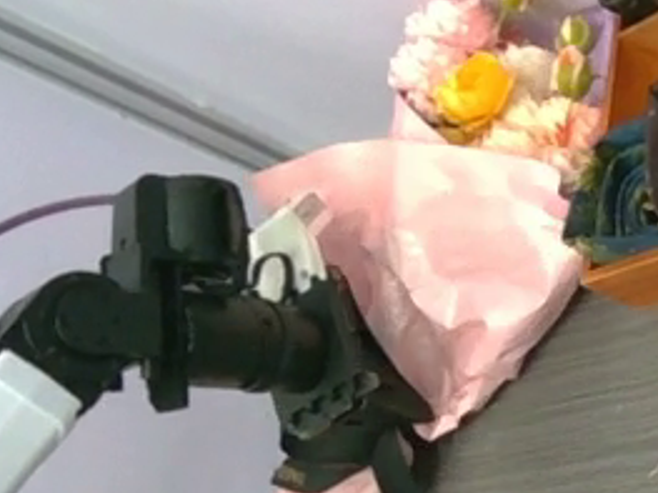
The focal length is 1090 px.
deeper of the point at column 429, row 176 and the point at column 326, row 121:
The point at column 326, row 121
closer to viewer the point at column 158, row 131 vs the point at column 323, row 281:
The point at column 323, row 281
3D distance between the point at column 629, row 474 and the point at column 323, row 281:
241 millimetres
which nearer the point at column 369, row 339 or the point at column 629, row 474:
The point at column 629, row 474
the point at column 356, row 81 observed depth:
968 millimetres
